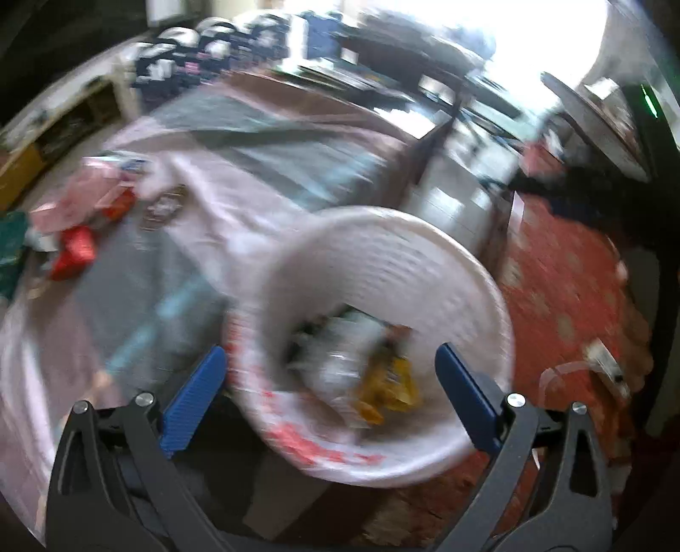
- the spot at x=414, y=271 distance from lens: 33 cm
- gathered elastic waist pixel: No gathered elastic waist visible
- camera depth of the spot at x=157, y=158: 34 cm
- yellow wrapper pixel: x=386, y=388
